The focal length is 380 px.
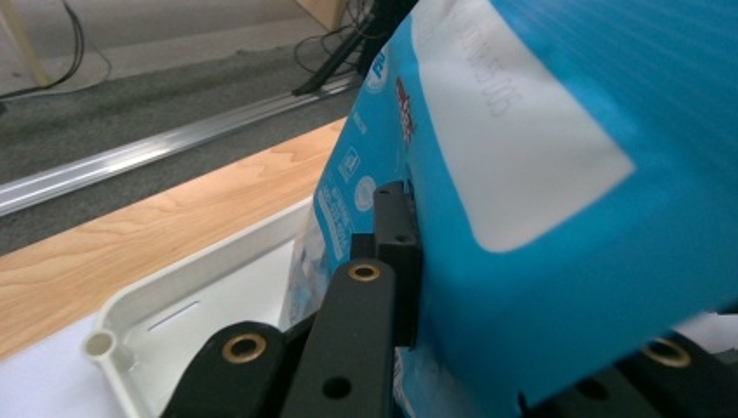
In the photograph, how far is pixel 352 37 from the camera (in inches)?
58.67

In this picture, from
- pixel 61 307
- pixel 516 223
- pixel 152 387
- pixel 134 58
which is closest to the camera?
pixel 516 223

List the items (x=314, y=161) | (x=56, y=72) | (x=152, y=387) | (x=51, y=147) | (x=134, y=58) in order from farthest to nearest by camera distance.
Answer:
(x=134, y=58) > (x=56, y=72) > (x=51, y=147) > (x=314, y=161) > (x=152, y=387)

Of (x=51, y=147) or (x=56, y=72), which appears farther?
(x=56, y=72)

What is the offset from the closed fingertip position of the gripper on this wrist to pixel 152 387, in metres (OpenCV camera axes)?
(-0.141, 0.106, 0.116)

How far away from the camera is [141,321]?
0.247 m

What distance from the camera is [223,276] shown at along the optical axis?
278 mm

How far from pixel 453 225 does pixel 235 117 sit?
1.368 metres

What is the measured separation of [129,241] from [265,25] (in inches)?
66.13

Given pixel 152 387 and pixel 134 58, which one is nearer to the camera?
pixel 152 387

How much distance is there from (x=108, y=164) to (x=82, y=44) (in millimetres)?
551

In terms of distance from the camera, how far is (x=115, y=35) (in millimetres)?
1385

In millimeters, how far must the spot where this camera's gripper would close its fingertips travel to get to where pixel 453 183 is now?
32

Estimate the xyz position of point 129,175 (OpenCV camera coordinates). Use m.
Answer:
(-0.687, -0.098, 1.077)

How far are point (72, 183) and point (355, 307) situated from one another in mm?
1228

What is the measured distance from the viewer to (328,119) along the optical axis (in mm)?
1444

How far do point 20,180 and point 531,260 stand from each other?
129.6cm

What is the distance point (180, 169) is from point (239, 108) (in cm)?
33.8

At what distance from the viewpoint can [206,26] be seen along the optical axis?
5.182ft

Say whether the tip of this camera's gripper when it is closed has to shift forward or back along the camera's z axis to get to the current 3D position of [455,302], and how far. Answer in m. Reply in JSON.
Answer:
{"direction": "back", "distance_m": 0.040}

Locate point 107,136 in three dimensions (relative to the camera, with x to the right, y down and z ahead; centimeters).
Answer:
(-79.4, -21.9, 113.5)

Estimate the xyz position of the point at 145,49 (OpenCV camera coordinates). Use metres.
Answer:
(-0.835, -0.595, 1.398)

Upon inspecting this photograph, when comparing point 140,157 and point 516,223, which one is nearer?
point 516,223

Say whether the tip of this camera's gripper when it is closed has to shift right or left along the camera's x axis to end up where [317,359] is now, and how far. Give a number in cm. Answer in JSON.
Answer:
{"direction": "left", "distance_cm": 1.7}

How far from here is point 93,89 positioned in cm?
122.4

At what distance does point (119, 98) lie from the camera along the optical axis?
1.235 meters

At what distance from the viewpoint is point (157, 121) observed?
122.1 cm
